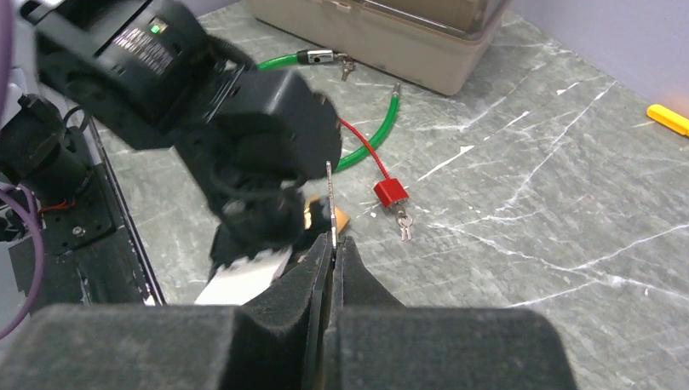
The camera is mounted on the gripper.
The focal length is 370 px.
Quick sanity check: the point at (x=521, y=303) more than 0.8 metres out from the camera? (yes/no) no
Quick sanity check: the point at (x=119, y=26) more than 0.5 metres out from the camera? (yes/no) no
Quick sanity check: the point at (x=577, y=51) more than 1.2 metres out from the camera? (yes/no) no
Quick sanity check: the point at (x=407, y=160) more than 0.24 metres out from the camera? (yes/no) yes
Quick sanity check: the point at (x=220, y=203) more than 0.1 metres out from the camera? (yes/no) yes
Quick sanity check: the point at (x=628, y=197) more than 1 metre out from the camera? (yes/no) no
